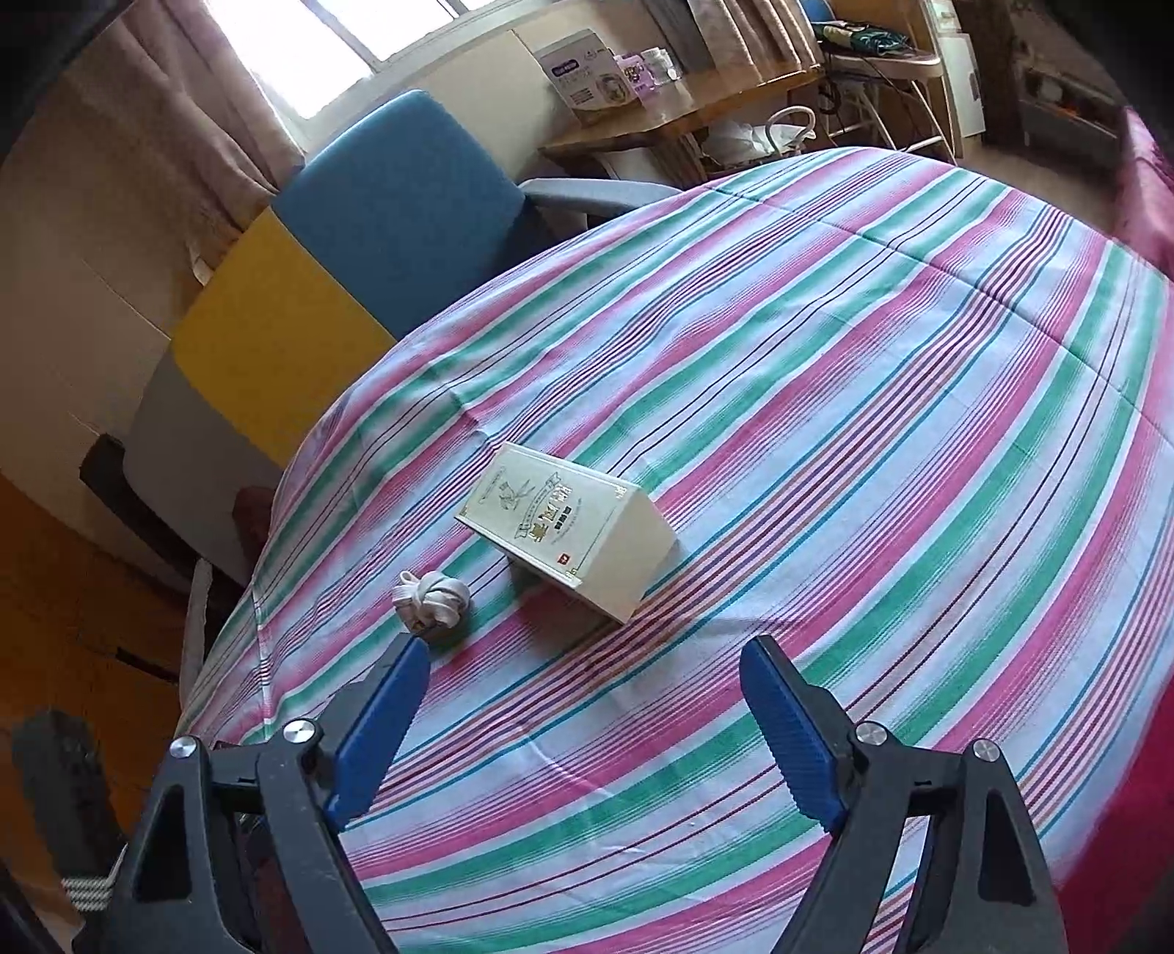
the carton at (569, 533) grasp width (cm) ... 5.2
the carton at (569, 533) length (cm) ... 10.9
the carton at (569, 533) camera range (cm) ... 19.1
